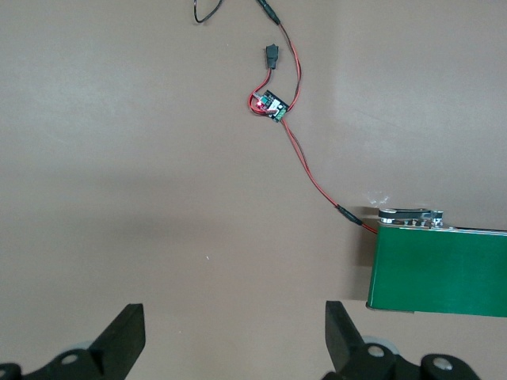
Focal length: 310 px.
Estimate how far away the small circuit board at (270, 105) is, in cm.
54.5
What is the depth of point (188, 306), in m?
0.613
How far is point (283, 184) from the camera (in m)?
0.569
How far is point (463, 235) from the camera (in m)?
0.512
